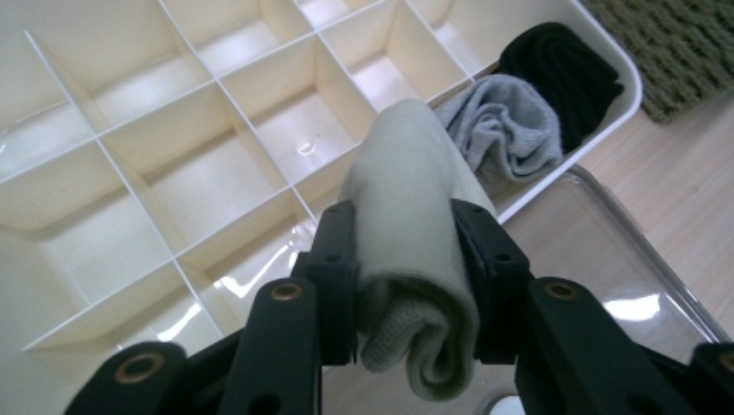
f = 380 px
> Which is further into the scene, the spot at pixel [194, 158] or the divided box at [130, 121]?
The spot at pixel [194, 158] sits farther back.
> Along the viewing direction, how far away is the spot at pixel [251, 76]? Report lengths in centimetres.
It's roughly 19.1 centimetres from the lens.
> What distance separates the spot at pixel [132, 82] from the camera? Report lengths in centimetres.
Estimated at 21.5 centimetres.
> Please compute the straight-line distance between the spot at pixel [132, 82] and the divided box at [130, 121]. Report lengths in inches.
Around 2.7 inches.
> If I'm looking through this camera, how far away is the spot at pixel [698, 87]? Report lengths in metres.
I'd say 0.251 metres.
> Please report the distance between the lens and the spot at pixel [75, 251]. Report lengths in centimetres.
Around 18.8 centimetres.
